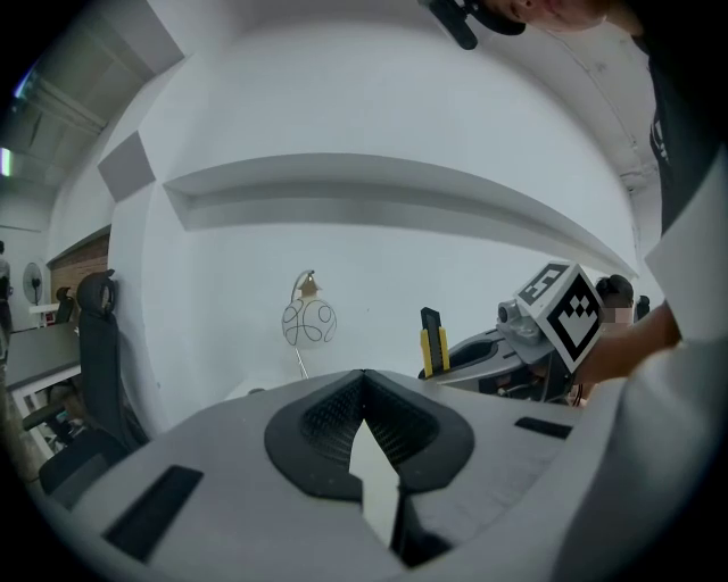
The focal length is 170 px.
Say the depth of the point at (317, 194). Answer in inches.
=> 20.9 inches
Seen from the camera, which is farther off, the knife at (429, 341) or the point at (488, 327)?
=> the point at (488, 327)
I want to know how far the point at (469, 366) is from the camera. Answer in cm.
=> 14.1 centimeters
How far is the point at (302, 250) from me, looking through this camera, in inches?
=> 21.3 inches
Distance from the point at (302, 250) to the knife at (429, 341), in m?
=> 0.496 meters
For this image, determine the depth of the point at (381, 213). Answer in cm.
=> 55.2 centimeters
